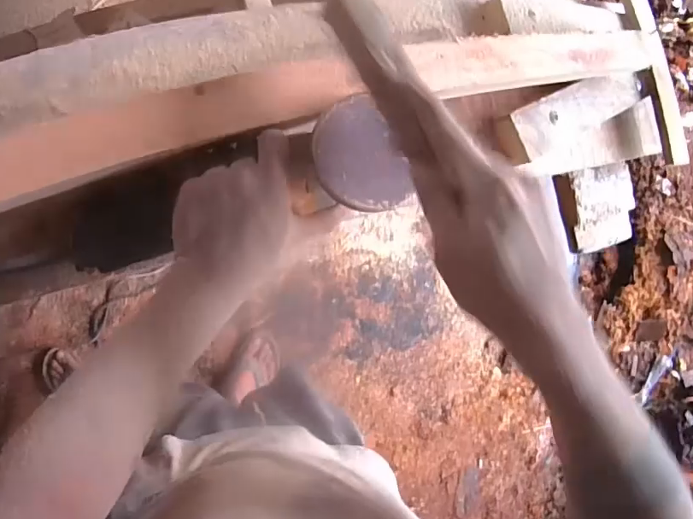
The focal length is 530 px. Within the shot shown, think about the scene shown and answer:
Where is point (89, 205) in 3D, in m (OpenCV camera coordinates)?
(-0.194, -0.042, 0.364)

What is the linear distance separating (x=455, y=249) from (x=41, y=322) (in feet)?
3.687

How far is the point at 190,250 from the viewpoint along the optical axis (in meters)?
0.362

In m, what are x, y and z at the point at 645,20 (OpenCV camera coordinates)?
(0.436, -0.340, 0.608)

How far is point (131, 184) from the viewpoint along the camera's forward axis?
370 millimetres

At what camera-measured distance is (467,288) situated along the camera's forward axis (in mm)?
300

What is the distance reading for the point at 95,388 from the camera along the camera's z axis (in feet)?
0.942

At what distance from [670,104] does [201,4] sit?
75.0cm

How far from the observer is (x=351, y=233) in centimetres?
140.0

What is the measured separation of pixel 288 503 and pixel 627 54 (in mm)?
602

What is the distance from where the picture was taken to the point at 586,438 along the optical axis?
291mm

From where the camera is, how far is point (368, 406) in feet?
4.614

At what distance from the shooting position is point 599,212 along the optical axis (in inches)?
25.66

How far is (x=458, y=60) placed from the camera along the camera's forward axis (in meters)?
0.431

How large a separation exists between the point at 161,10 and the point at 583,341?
2.628ft

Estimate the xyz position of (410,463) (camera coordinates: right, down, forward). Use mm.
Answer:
(191, 581, 1422)
